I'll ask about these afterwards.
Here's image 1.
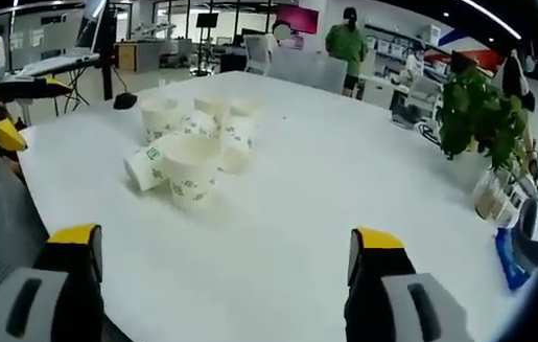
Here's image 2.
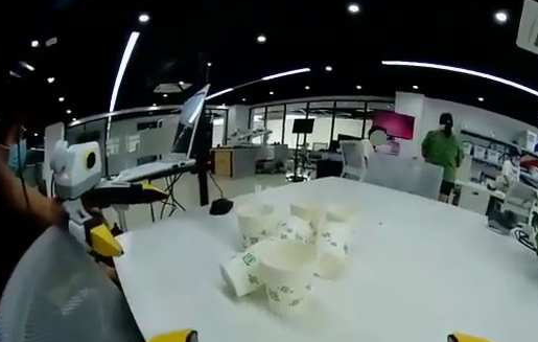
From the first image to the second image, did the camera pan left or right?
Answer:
Left
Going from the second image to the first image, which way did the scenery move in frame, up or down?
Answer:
Up
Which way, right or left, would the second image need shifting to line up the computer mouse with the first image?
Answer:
Left
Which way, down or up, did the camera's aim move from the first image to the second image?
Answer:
Up
